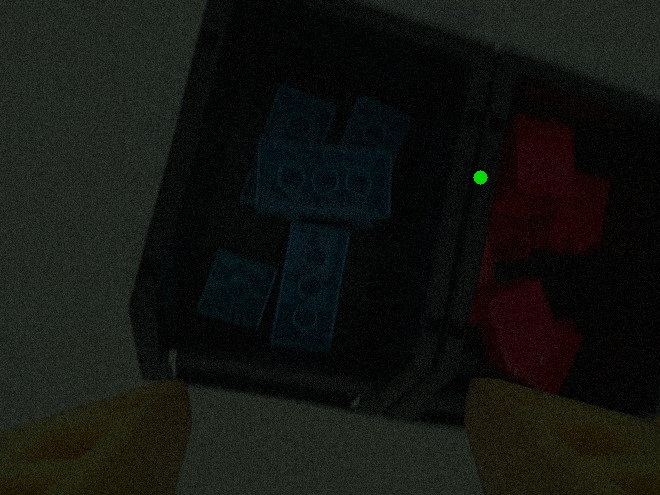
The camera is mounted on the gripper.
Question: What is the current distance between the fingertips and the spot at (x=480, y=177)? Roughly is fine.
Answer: 0.12 metres.

